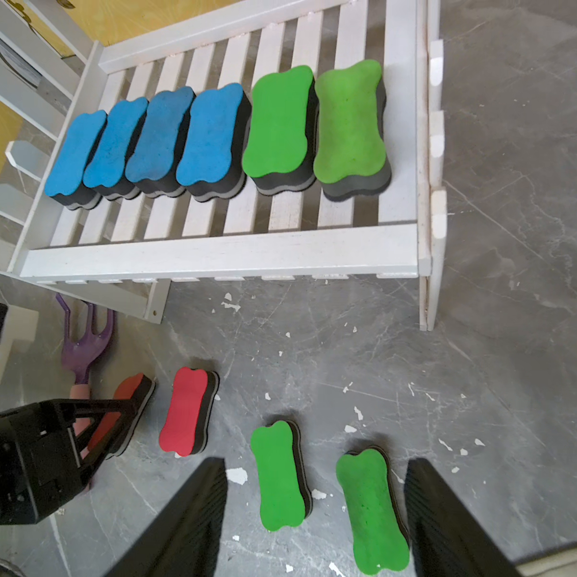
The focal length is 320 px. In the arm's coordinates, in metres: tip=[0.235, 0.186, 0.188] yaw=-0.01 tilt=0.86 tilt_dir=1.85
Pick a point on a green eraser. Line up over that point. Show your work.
Green eraser: at (381, 545)
Going straight down, the gripper lands at: (382, 440)
Error right in the picture ~ -0.002 m
Error up in the picture ~ -0.062 m
Picture right, in the arm's axes = (cos(yaw), sin(yaw)) = (cos(-0.01), sin(-0.01)) = (1.000, -0.010)
Picture up, in the arm's axes = (-sin(yaw), cos(yaw)) = (0.010, 1.000)
Move = error right * picture right + error up * picture up = -0.002 * (1.000, -0.010) + (-0.062) * (0.010, 1.000) = (-0.003, -0.062) m
New position = tip + move = (0.235, 0.186) + (-0.003, -0.062) = (0.232, 0.124) m
Distance to move = sqrt((-0.003)**2 + (-0.062)**2) = 0.062 m
Lined up before moving (within 0.02 m)? 0.062 >= 0.02, so no
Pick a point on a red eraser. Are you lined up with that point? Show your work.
Red eraser: at (182, 437)
Going straight down, the gripper lands at: (382, 440)
Error right in the picture ~ -0.176 m
Error up in the picture ~ -0.003 m
Picture right, in the arm's axes = (cos(yaw), sin(yaw)) = (cos(-0.01), sin(-0.01)) = (1.000, -0.010)
Picture up, in the arm's axes = (-sin(yaw), cos(yaw)) = (0.010, 1.000)
Move = error right * picture right + error up * picture up = -0.176 * (1.000, -0.010) + (-0.003) * (0.010, 1.000) = (-0.176, -0.001) m
New position = tip + move = (0.235, 0.186) + (-0.176, -0.001) = (0.059, 0.185) m
Distance to move = sqrt((-0.176)**2 + (-0.001)**2) = 0.176 m
Lined up (within 0.02 m)? 0.176 >= 0.02, so no
